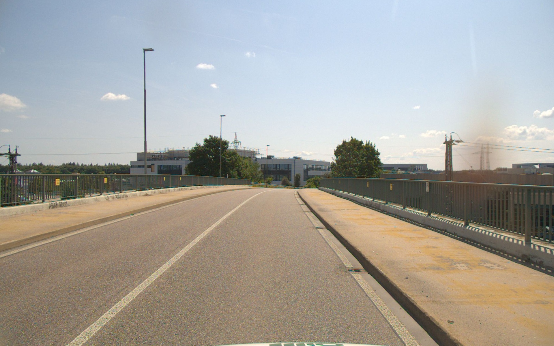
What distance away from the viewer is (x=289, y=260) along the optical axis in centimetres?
808

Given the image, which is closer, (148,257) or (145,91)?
(148,257)

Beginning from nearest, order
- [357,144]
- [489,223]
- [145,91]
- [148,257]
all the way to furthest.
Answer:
[148,257] < [489,223] < [145,91] < [357,144]

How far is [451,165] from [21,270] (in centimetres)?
4265

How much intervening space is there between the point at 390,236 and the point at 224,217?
6.92 meters

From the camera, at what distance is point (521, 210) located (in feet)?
26.4

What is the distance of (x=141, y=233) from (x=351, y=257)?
5409mm

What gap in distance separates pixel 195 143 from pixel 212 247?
2713 inches

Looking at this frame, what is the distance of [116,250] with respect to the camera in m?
8.87

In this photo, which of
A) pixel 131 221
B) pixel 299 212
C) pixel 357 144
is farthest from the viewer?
pixel 357 144

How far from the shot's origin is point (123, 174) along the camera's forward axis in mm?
23315

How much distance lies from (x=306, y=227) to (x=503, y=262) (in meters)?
6.61

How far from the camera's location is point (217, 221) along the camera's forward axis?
14380 mm

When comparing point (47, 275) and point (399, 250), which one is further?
point (399, 250)

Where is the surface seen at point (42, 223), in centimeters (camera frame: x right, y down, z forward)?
(-602, 128, 1175)

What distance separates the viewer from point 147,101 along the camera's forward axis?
1114 inches

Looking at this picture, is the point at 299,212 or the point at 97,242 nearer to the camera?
the point at 97,242

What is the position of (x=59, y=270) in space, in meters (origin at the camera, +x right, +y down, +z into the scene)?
(-3.37, 1.46, 7.08)

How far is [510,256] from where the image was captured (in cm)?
761

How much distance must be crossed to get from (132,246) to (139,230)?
273 centimetres

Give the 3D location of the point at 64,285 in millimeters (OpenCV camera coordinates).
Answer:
(-2874, 1450, 6157)

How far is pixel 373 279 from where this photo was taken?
6.82m

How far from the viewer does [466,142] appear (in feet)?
146
